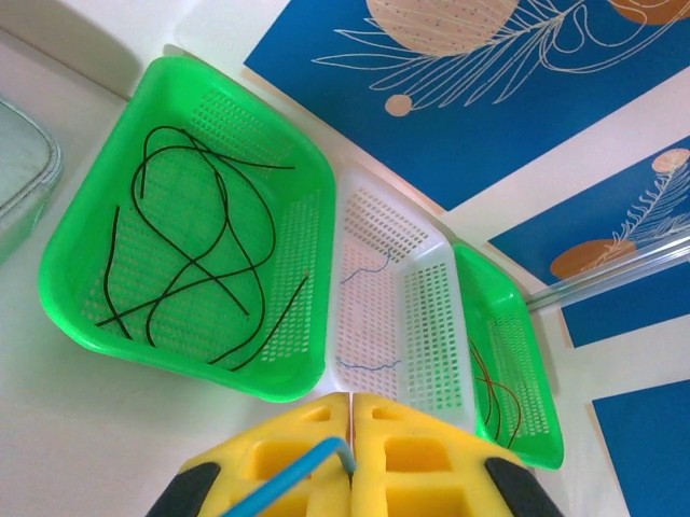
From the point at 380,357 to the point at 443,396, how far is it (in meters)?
0.11

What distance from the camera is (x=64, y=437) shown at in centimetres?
34.1

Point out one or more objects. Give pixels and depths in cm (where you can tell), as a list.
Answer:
- single blue cable [291,479]
- green basket [67,259]: 31.3 cm

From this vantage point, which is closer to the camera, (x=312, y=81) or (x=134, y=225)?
(x=134, y=225)

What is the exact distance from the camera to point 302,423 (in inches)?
3.02

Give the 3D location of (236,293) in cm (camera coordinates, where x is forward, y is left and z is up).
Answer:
(51.4, 13.2, -4.3)

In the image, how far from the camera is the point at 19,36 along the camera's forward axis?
0.48 meters

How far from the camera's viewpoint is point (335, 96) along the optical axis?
0.56 metres

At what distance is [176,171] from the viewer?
0.53 m

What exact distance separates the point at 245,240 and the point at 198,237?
65 millimetres

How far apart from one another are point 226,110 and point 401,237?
0.35 m

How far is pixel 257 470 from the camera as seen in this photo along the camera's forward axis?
6.7 centimetres

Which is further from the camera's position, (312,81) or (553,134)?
(553,134)

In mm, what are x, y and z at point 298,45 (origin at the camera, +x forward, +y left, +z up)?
(503, 57, 253)

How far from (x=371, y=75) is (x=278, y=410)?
42.5 centimetres

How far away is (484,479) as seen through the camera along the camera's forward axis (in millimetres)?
59

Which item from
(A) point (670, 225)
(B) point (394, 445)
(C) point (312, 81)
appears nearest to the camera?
(B) point (394, 445)

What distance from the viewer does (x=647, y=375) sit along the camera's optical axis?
0.78m
